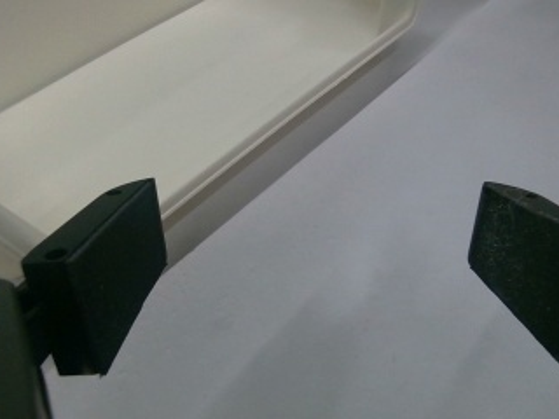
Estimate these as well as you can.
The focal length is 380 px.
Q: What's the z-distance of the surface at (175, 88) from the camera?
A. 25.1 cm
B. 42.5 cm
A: A. 25.1 cm
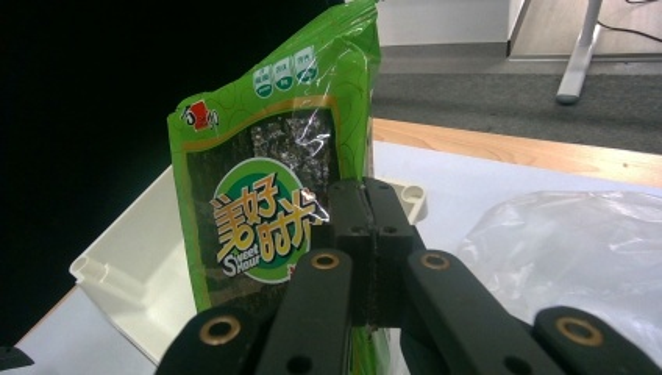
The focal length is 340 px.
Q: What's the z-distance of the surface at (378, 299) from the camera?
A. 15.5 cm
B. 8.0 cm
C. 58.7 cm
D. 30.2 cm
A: B. 8.0 cm
